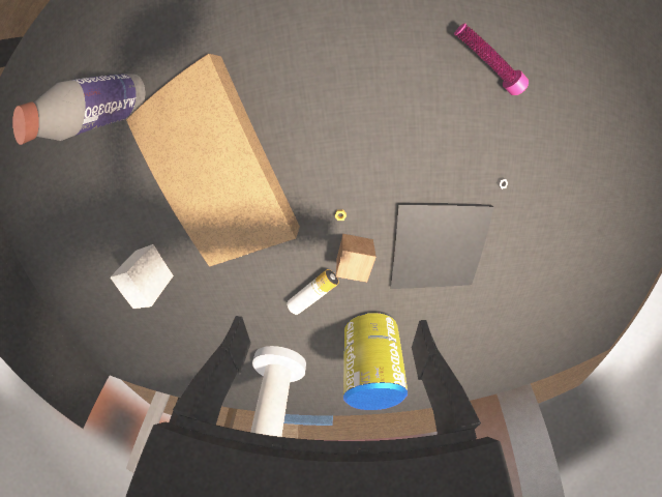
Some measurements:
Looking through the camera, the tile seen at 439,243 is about 25.9 cm away.
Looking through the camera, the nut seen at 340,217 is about 25.3 cm away.
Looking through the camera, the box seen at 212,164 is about 20.2 cm away.
